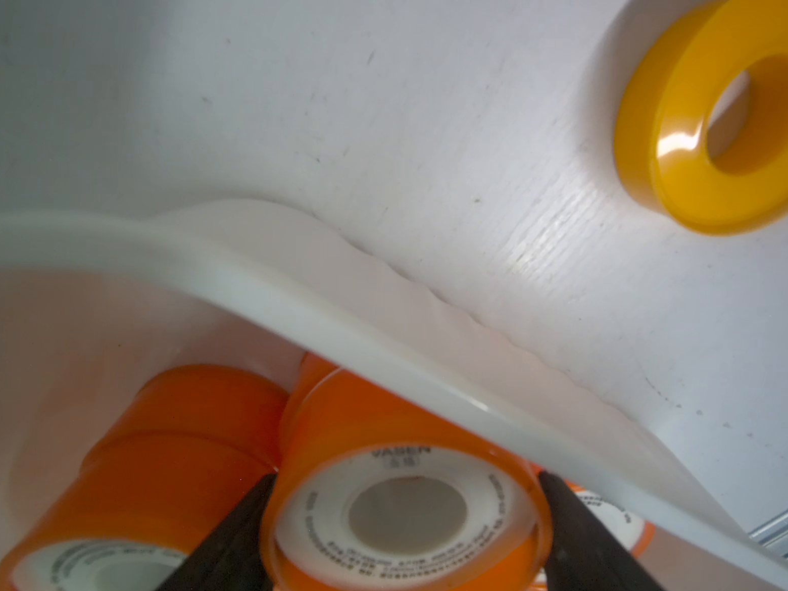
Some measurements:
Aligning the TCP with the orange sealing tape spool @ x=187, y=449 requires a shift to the left.
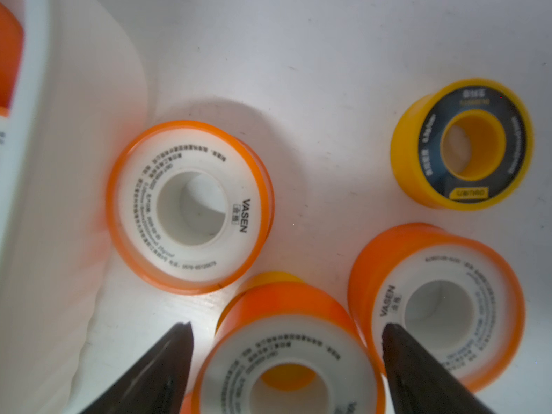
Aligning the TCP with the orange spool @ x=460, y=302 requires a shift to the right.
